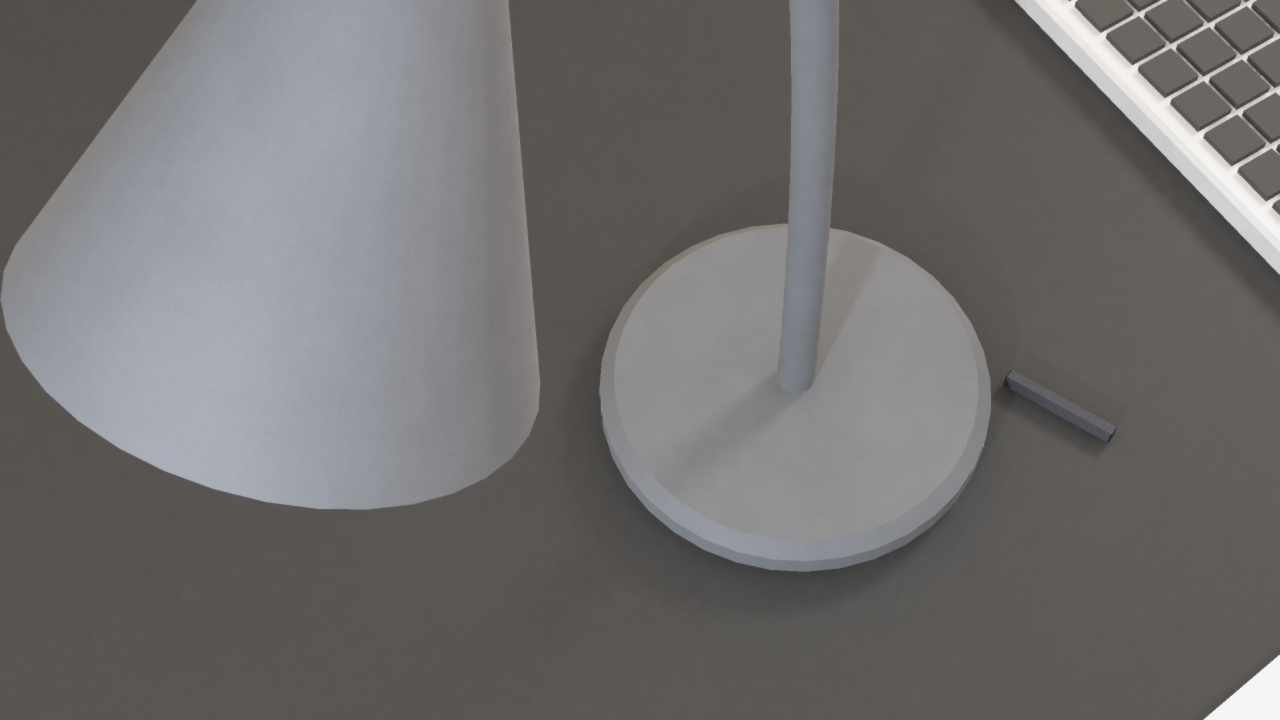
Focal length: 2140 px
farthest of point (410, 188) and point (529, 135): point (529, 135)
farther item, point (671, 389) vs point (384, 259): point (671, 389)
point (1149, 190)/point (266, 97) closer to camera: point (266, 97)
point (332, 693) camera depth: 70.1 centimeters
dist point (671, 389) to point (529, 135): 13.6 centimeters
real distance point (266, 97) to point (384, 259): 3.4 centimeters
